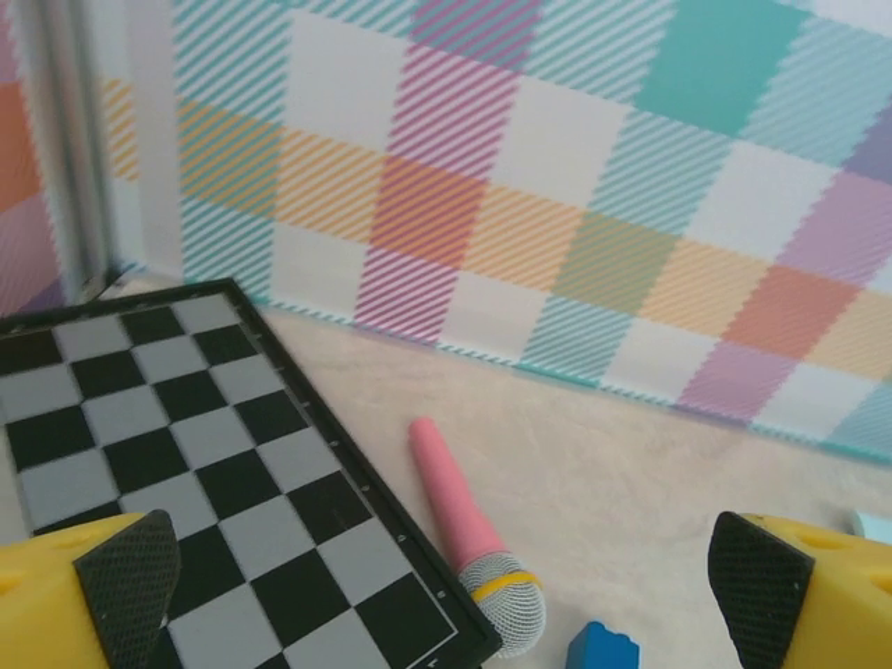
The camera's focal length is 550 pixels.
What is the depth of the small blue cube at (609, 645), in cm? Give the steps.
Actual size ≈ 3.8 cm
Edge pixels: (570, 645), (636, 645)
Size in the image = 636 − 570 = 66 px
Distance from the camera = focal length × actual size ÷ size in the image = 550 × 3.8 ÷ 66 = 31.7 cm
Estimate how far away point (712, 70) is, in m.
0.395
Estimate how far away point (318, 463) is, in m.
0.351
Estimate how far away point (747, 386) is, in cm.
56.0
